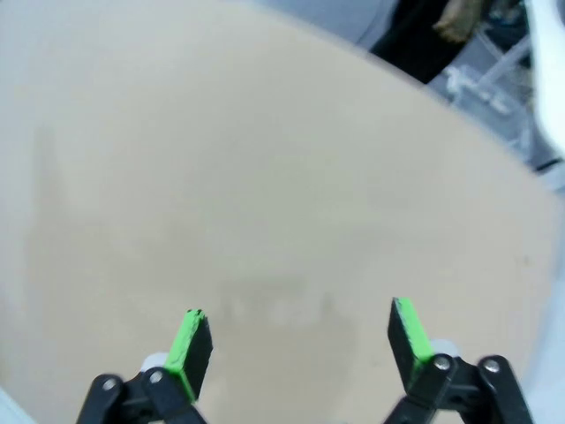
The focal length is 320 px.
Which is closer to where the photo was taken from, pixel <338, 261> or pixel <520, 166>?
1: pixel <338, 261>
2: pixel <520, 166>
1
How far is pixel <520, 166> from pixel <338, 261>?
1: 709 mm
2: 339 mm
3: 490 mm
2
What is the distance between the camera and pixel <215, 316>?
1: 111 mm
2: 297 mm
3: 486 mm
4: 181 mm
2
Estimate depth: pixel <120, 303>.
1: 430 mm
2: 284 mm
2
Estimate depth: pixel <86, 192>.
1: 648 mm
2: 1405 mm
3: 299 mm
3
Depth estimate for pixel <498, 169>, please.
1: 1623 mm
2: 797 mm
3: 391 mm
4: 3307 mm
3
